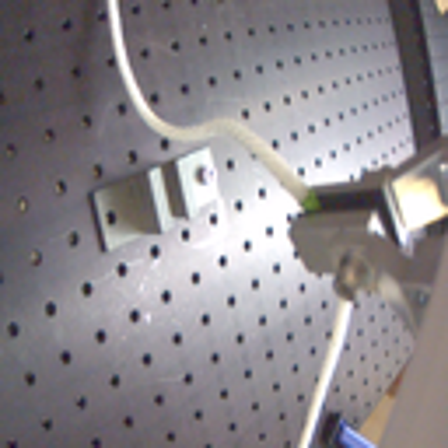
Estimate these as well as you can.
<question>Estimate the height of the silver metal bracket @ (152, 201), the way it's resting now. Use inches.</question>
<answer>1</answer>
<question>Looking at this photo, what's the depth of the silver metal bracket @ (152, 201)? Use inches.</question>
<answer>8</answer>
